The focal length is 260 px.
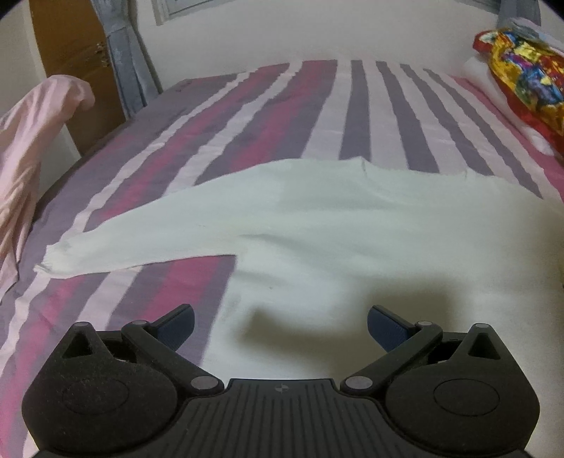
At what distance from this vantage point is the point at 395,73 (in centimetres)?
71.8

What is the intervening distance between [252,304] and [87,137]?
203.3 centimetres

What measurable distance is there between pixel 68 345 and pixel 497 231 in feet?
1.215

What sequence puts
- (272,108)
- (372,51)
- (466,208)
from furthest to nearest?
(372,51), (272,108), (466,208)

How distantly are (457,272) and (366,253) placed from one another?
0.095 meters

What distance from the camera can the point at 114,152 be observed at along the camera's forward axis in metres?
0.568

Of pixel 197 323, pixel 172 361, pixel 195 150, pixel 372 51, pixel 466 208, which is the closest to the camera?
pixel 172 361

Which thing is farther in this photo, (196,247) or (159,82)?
(159,82)

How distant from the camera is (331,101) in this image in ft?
1.802

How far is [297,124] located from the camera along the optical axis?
0.474 meters

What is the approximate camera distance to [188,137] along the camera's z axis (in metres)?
0.525

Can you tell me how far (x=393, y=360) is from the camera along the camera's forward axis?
0.070m

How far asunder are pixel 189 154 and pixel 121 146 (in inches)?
11.95

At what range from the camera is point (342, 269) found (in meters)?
0.235

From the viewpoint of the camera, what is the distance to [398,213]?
27.2cm

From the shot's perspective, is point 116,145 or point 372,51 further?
point 372,51

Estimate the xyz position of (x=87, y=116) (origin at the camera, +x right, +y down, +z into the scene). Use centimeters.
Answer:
(-135.8, -88.3, 129.8)

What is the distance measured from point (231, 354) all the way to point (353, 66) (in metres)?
1.030

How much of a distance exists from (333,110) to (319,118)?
60mm

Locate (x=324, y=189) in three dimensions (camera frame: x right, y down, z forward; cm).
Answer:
(5.2, -6.6, 31.3)

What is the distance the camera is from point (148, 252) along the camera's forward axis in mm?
296

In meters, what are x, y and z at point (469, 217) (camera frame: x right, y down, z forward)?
(0.221, -0.031, 0.253)

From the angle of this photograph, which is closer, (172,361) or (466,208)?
(172,361)
